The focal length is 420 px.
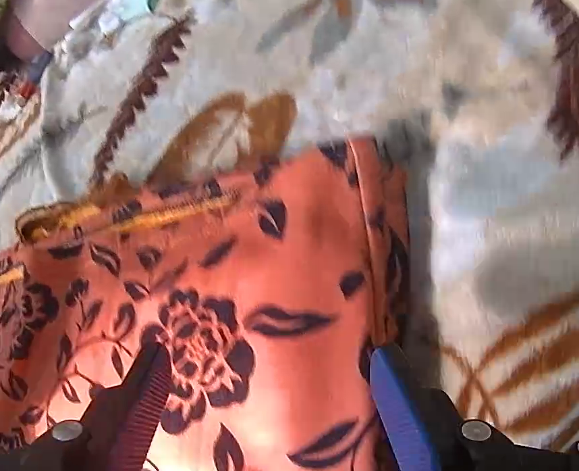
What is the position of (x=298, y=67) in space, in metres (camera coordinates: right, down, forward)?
(0.008, -0.130, 0.303)

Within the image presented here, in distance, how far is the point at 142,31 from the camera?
1.398ft

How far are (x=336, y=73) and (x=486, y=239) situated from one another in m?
0.17

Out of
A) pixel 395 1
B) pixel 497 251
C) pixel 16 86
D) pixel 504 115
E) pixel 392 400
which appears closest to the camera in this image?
pixel 392 400

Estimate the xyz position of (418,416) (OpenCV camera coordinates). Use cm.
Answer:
(2.9, 3.9, 8.2)

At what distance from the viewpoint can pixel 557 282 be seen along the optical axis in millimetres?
136

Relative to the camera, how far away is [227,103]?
1.050ft

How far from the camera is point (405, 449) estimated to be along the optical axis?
0.08m

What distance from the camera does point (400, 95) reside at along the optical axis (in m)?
0.25

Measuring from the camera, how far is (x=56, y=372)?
0.755ft

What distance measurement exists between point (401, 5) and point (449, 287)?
223 mm

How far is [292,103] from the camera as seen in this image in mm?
290

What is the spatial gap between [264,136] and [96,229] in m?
0.14

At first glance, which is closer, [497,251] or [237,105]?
[497,251]

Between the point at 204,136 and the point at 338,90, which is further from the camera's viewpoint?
the point at 204,136

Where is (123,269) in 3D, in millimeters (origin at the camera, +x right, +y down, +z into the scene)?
(-101, 21, 237)

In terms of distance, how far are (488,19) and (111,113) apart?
0.35 m

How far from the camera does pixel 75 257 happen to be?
0.854 ft

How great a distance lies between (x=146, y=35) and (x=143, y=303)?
34.4 cm

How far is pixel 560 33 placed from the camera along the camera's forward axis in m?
0.22

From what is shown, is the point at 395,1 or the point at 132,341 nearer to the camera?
the point at 132,341

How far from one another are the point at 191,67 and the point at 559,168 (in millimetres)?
318

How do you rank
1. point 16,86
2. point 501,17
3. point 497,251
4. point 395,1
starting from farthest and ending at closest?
point 16,86, point 395,1, point 501,17, point 497,251
